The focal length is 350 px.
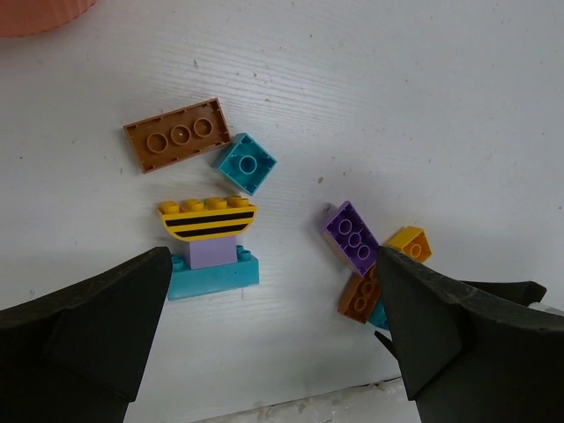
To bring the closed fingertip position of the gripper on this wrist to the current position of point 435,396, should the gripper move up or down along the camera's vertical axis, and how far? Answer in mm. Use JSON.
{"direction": "down", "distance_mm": 33}

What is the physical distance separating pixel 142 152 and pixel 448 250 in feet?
1.074

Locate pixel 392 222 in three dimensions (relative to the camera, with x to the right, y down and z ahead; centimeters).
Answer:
(10.6, 0.6, 33.7)

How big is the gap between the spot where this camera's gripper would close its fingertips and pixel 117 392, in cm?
7.4

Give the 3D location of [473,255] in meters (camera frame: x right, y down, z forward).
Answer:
(0.222, 0.045, 0.401)

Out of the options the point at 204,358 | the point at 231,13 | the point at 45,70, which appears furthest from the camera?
the point at 204,358

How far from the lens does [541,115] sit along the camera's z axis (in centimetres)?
41.5

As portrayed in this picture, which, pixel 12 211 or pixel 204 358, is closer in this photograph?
pixel 12 211

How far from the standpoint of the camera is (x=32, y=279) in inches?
8.38

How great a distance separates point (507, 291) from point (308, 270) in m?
0.150

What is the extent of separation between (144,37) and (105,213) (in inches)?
4.57

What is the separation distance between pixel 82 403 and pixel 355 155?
0.872 ft

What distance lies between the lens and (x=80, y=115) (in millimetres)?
210

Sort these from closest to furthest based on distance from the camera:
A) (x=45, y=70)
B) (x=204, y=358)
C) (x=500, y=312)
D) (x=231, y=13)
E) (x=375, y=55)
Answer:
1. (x=500, y=312)
2. (x=45, y=70)
3. (x=231, y=13)
4. (x=204, y=358)
5. (x=375, y=55)

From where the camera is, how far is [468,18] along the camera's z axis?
1.105 ft

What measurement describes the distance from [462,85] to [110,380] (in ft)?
1.262

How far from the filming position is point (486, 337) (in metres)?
0.069

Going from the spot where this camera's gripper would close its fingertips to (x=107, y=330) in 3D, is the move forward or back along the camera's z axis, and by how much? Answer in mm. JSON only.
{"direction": "back", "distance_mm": 50}

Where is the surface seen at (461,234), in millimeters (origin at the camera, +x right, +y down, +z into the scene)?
(199, 21, 386)

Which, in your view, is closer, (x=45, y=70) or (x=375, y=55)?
(x=45, y=70)

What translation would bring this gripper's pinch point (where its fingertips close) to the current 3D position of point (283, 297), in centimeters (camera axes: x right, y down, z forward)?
(0.5, 5.3, 14.7)

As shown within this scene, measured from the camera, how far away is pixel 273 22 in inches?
9.95

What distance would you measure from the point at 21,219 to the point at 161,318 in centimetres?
11.1

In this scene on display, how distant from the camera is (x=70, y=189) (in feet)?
0.702

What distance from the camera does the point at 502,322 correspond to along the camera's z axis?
6.6 cm

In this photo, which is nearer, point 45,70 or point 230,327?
point 45,70

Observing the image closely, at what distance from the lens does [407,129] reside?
326 millimetres
